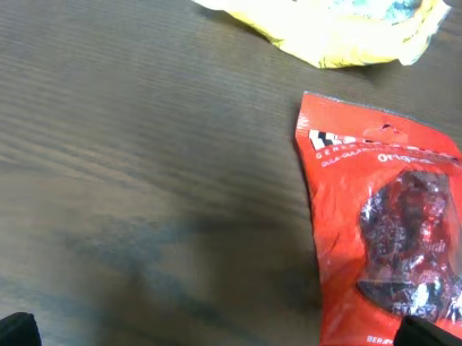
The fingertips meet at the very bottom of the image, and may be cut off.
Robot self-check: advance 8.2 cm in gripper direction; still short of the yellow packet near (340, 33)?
Yes.
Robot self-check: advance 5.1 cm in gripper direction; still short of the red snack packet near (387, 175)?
Yes.
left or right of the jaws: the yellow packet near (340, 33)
Right.
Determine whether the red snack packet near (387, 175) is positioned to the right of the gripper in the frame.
Yes.
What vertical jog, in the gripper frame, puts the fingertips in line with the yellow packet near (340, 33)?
Up by 6.7 cm.
